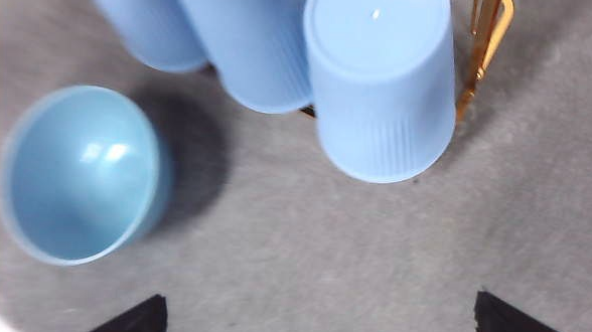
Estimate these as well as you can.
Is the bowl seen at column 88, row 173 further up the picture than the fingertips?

Yes.

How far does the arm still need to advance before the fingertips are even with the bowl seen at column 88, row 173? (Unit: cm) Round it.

23 cm ahead.

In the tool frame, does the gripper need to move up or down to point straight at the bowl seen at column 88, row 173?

It's down in the gripper's frame.

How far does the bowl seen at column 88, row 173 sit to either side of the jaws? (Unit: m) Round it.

Roughly 0.18 m left.

